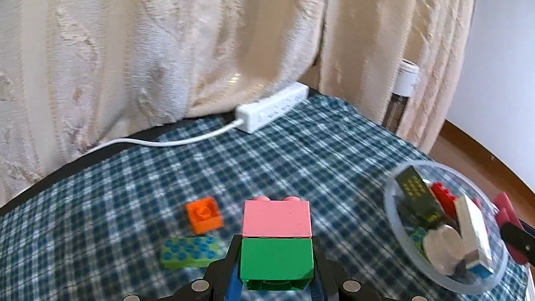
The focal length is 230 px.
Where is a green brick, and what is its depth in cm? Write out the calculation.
Pixel: (274, 264)
Edge pixels: (240, 264), (313, 264)
Size in the image = 313 - 240 = 73 px
Physical size ~ 3.1 cm
Depth = focal length * physical size / size in the image = 230 * 3.1 / 73 = 9.8 cm
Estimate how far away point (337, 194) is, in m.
0.300
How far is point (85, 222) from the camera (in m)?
0.235
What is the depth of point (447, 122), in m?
1.989
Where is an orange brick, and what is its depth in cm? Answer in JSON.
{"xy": [205, 218], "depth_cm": 24.1}
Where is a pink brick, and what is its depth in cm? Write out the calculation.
Pixel: (266, 218)
Edge pixels: (244, 218), (310, 219)
Size in the image = sqrt((310 - 244)**2 + (219 - 218)**2) = 66 px
Physical size ~ 3.1 cm
Depth = focal length * physical size / size in the image = 230 * 3.1 / 66 = 10.8 cm
